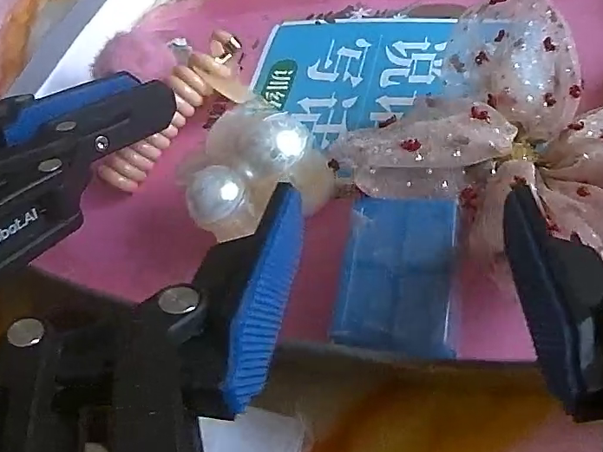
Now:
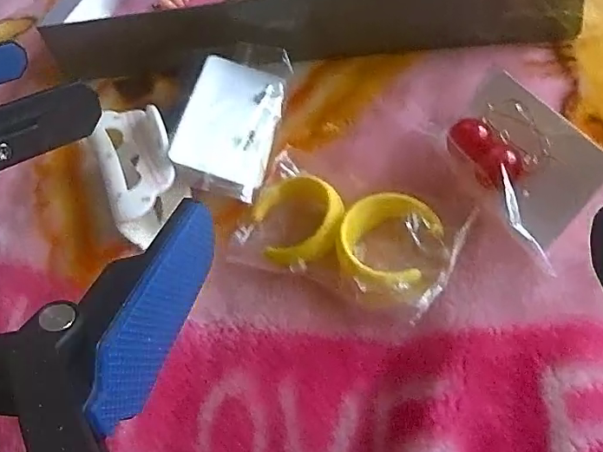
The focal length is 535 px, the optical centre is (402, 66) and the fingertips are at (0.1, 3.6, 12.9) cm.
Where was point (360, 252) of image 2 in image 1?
out of view
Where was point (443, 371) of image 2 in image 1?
out of view
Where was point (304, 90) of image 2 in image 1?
[337, 443]
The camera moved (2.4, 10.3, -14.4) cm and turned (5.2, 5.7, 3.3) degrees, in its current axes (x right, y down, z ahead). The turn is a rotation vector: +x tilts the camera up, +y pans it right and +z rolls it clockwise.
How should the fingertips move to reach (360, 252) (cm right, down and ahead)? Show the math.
Same point in image 1: out of view, so can't triangulate
Depth by eye ≈ 17.6 cm
Right of the camera ≈ -1.5 cm
Down from the camera ≈ 6.4 cm
From the fingertips = (right, down, depth) - fingertips = (-1.5, 6.4, 17.6) - (0.1, 3.6, 12.9) = (-1.6, 2.8, 4.7) cm
Between the fingers? no
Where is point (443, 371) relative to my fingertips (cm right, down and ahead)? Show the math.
Same point in image 1: out of view, so can't triangulate
Depth by eye ≈ 14.2 cm
Right of the camera ≈ 1.2 cm
Down from the camera ≈ 9.2 cm
From the fingertips = (right, down, depth) - fingertips = (1.2, 9.2, 14.2) - (0.1, 3.6, 12.9) = (1.1, 5.6, 1.3) cm
Between the fingers? no
